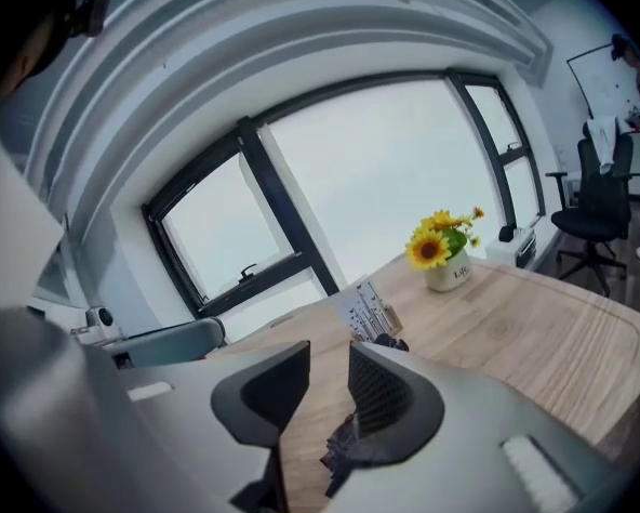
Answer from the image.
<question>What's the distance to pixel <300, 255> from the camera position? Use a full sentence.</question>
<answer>The range from the camera to pixel <300, 255> is 90 cm.</answer>
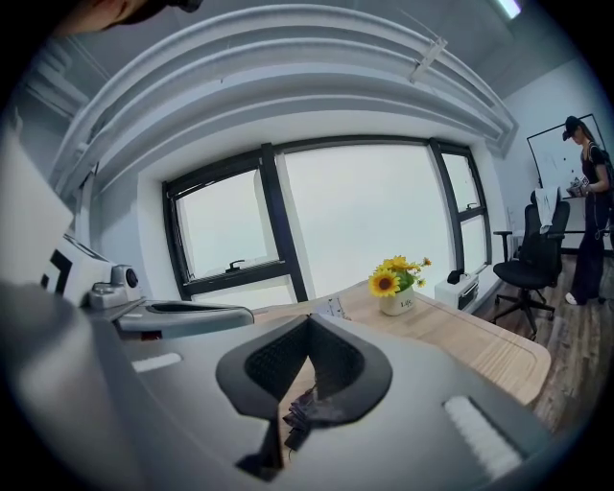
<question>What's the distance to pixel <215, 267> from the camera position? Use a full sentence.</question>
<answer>The range from the camera to pixel <215, 267> is 102 cm.</answer>
